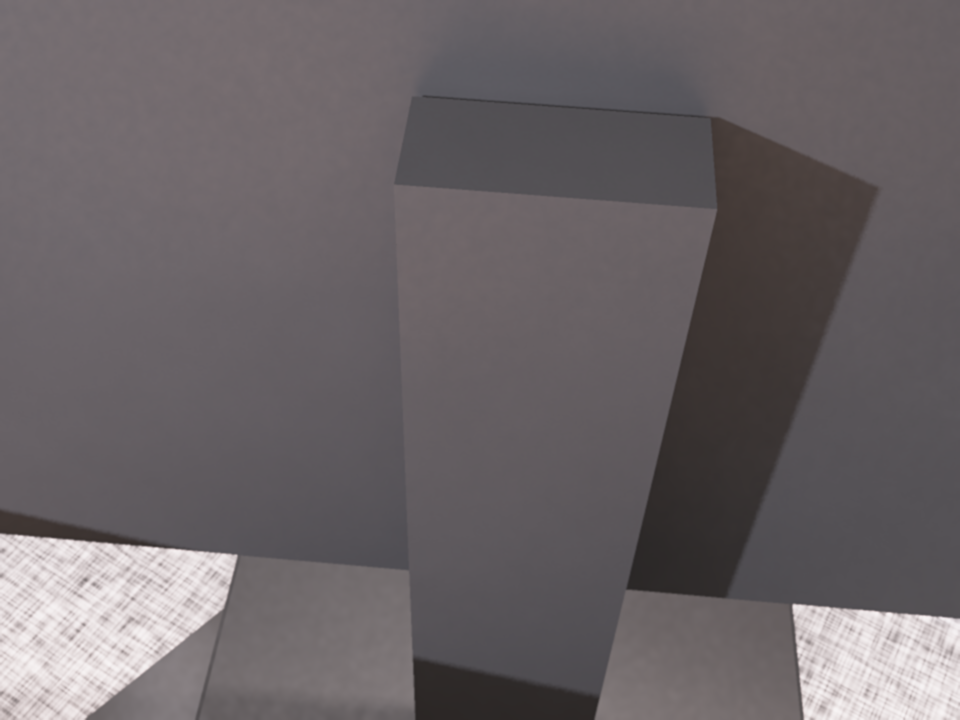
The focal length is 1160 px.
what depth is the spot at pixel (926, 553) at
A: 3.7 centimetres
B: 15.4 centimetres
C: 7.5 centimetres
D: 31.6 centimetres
D: 31.6 centimetres
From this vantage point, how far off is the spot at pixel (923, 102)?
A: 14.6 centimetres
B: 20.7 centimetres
B: 20.7 centimetres
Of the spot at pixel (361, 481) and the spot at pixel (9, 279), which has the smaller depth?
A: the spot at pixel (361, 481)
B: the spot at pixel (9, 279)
B: the spot at pixel (9, 279)
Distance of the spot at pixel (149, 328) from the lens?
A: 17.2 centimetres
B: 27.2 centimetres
B: 27.2 centimetres
